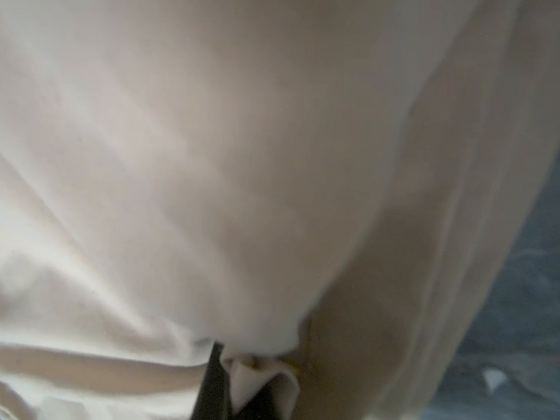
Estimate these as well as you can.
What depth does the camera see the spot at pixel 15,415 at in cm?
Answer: That's 11 cm.
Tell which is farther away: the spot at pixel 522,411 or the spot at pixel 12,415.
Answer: The spot at pixel 12,415.
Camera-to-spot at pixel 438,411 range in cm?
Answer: It's about 9 cm away.
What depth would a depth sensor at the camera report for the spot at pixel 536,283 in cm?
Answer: It's about 7 cm away.
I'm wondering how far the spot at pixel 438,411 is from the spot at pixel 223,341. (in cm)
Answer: ~7 cm
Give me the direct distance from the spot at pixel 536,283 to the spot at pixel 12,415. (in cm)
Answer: I'd say 20 cm.
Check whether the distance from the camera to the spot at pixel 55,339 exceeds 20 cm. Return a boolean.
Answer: false
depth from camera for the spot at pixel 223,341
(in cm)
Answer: 8 cm.
